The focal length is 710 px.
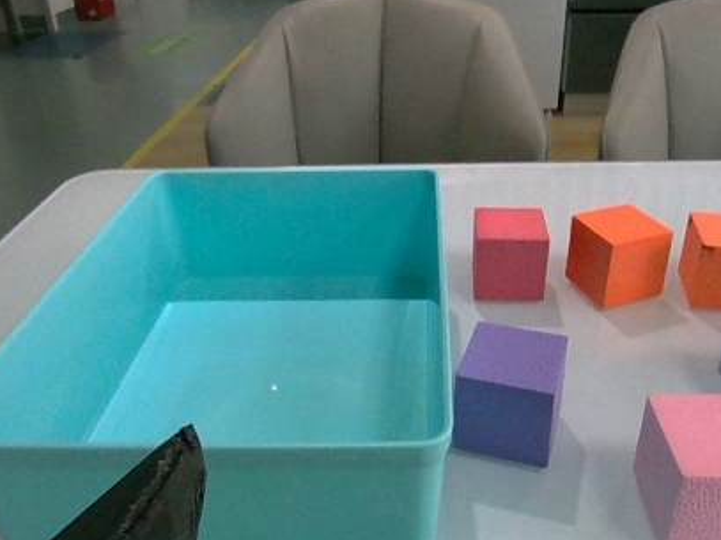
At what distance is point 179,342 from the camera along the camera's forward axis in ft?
1.84

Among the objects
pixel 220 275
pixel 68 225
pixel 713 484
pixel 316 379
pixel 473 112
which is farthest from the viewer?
pixel 473 112

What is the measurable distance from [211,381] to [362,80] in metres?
0.65

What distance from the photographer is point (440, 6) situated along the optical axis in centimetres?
102.5

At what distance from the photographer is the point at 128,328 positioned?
0.54 m

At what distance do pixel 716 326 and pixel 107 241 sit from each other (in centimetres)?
46.9

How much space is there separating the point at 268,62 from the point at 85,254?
2.032ft

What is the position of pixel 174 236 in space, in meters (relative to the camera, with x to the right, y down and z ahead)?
(-0.158, -0.029, 0.617)

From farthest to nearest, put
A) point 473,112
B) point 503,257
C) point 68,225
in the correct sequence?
point 473,112 → point 68,225 → point 503,257

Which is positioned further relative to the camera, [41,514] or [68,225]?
[68,225]

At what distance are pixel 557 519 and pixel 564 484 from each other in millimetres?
28

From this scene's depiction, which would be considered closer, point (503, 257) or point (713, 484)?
point (713, 484)

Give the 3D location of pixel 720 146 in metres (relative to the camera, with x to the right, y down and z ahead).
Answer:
(0.536, -0.185, 1.017)

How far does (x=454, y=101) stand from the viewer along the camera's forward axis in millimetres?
1005

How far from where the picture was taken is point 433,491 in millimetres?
329

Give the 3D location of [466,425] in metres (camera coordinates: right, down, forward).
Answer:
(0.065, 0.095, 0.426)

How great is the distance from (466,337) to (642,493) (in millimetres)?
189

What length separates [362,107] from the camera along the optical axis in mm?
1056

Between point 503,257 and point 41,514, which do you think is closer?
point 41,514

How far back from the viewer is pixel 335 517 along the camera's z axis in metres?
0.34

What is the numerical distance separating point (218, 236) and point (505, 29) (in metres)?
0.59

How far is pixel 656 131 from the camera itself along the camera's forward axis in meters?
0.98

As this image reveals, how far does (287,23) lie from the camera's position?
1.05 m
